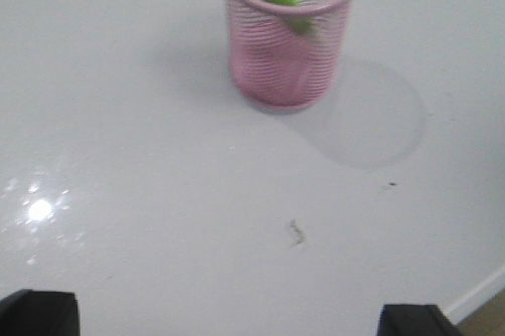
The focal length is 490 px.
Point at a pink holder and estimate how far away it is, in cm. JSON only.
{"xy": [284, 45], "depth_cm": 29.8}
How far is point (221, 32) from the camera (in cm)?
38.7
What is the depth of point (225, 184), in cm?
34.0
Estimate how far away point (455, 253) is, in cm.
31.9
